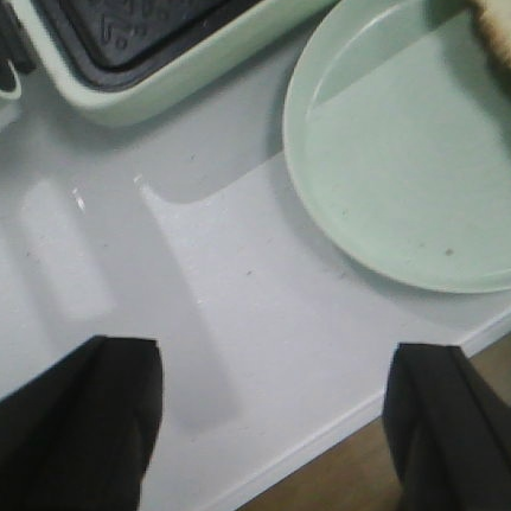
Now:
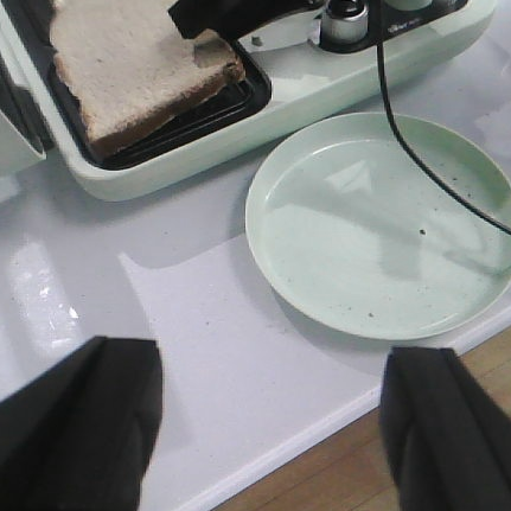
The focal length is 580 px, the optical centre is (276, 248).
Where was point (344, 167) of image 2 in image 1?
[411, 45]
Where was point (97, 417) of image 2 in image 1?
on the gripper
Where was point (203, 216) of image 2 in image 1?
[234, 130]
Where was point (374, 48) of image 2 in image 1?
out of view
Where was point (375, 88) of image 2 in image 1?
out of view
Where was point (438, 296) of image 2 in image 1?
out of view
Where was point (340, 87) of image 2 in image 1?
out of view
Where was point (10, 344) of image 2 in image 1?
[35, 305]
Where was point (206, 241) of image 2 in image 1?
[241, 163]
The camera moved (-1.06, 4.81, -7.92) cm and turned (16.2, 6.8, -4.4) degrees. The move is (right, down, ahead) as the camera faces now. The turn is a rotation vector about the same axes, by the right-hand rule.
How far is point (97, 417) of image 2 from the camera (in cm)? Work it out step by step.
Match in image 1: it moves with the camera, so can't triangulate
Depth by eye ≈ 8.9 cm
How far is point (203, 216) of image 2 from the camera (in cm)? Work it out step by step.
Match in image 1: (234, 130)
Lens distortion: small
Corrected for the turn = (234, 130) rotated by (-16.2, -6.8, 4.4) degrees = (168, 290)
Shift in y = 290 - 216 = 74 px
Pixels from centre = 290 - 248 = 42 px
Depth = (focal length × move down - pixels from centre × move ahead) / shift = (580 × 4.81 - 42 × (-7.92)) / 74 = (2789.8 - (-332.64)) / 74 = 3122.44 / 74 = 42.2 cm
